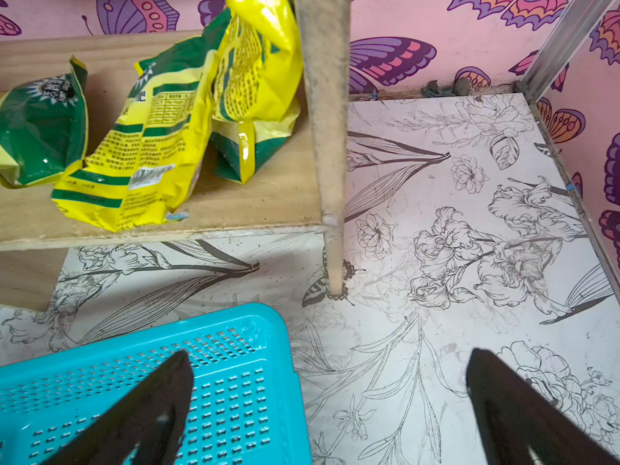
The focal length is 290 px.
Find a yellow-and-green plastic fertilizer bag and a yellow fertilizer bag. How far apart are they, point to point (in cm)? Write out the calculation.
Yellow-and-green plastic fertilizer bag: pixel (246, 48), depth ~ 14.2 cm
Yellow fertilizer bag: pixel (136, 180), depth ~ 16.9 cm
Difference in the image plane ~ 9.4 cm
Depth difference = 16.9 - 14.2 = 2.7 cm
Distance = sqrt(difference in the image plane**2 + depth difference**2) = sqrt(9.4**2 + 2.7**2) = 9.8 cm
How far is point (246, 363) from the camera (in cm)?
33.8
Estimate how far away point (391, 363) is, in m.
0.338
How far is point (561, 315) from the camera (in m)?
0.355
